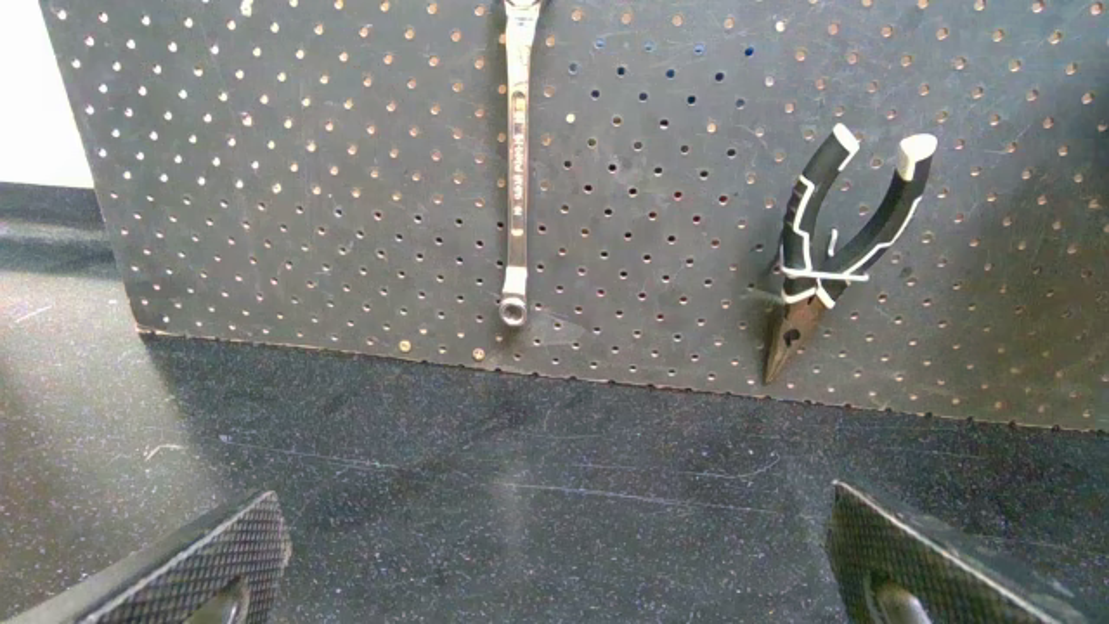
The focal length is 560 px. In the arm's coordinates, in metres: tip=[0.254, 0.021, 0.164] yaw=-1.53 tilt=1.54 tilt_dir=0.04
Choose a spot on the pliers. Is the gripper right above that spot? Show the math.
Pliers: pixel (818, 278)
Spot straight below the gripper: below the image
Error right in the image: about 0.138 m
Error up in the image: about 0.217 m
Image right, in the arm's axes = (cos(yaw), sin(yaw)) = (cos(-1.53), sin(-1.53)) = (0.041, -0.999)
Image up, in the arm's axes = (-sin(yaw), cos(yaw)) = (0.999, 0.041)
Move = error right * image right + error up * image up = 0.138 * (0.041, -0.999) + 0.217 * (0.999, 0.041) = (0.222, -0.129) m
Goal = tip + move = (0.254, 0.021) + (0.222, -0.129) = (0.476, -0.108) m
Length of the move = sqrt(0.222^2 + (-0.129)^2) = 0.257 m
Lined up (within 0.02 m)? 0.257 >= 0.02, so no
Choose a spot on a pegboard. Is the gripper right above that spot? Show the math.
Pegboard: pixel (290, 120)
Spot straight below the gripper: below the image
Error right in the image: about -0.170 m
Error up in the image: about 0.271 m
Image right, in the arm's axes = (cos(yaw), sin(yaw)) = (cos(-1.53), sin(-1.53)) = (0.041, -0.999)
Image up, in the arm's axes = (-sin(yaw), cos(yaw)) = (0.999, 0.041)
Move = error right * image right + error up * image up = -0.170 * (0.041, -0.999) + 0.271 * (0.999, 0.041) = (0.264, 0.181) m
Goal = tip + move = (0.254, 0.021) + (0.264, 0.181) = (0.518, 0.202) m
Length of the move = sqrt(0.264^2 + 0.181^2) = 0.320 m
Lined up (within 0.02 m)? 0.320 >= 0.02, so no
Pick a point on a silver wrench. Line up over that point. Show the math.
Silver wrench: pixel (513, 309)
Spot straight below the gripper: below the image
Error right in the image: about -0.030 m
Error up in the image: about 0.256 m
Image right, in the arm's axes = (cos(yaw), sin(yaw)) = (cos(-1.53), sin(-1.53)) = (0.041, -0.999)
Image up, in the arm's axes = (-sin(yaw), cos(yaw)) = (0.999, 0.041)
Move = error right * image right + error up * image up = -0.030 * (0.041, -0.999) + 0.256 * (0.999, 0.041) = (0.255, 0.040) m
Goal = tip + move = (0.254, 0.021) + (0.255, 0.040) = (0.509, 0.061) m
Length of the move = sqrt(0.255^2 + 0.040^2) = 0.258 m
Lined up already (within 0.02 m)? 0.258 >= 0.02, so no
